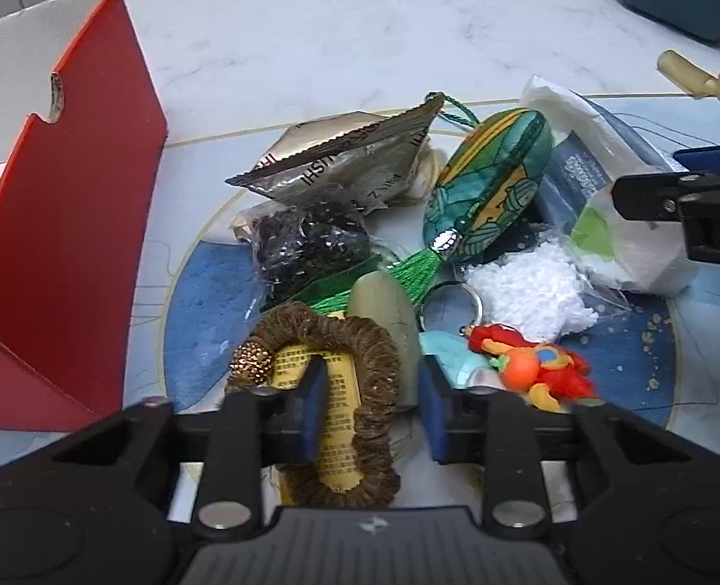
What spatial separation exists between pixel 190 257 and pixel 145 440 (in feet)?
0.58

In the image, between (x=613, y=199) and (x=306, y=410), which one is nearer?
(x=306, y=410)

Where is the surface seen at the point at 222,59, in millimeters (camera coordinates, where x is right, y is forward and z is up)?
(-109, 349, 179)

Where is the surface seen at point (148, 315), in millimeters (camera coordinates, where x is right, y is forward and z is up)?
(-103, 230, -13)

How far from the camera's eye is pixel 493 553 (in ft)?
0.18

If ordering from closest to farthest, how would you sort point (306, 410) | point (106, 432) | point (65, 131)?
point (106, 432) → point (306, 410) → point (65, 131)

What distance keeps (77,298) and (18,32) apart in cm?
19.1

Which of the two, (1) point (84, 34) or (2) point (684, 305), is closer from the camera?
(1) point (84, 34)

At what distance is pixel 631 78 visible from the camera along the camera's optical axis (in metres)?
0.32

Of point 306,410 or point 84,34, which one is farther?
point 84,34

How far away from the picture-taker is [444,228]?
0.715 ft

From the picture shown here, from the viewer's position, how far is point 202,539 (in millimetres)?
57

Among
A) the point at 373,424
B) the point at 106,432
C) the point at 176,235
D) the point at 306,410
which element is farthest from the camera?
the point at 176,235

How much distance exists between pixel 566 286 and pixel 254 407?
0.516 ft

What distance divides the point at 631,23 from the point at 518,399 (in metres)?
0.45

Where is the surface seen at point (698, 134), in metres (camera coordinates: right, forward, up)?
(0.245, 0.288, 0.109)

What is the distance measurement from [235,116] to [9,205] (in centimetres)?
19.9

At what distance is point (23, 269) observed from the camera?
14.2cm

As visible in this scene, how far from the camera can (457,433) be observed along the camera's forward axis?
0.336ft

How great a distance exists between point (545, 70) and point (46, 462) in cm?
37.3

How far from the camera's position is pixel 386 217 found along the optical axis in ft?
0.84

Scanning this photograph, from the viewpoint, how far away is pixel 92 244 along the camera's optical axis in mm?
195

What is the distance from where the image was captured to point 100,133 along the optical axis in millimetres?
208
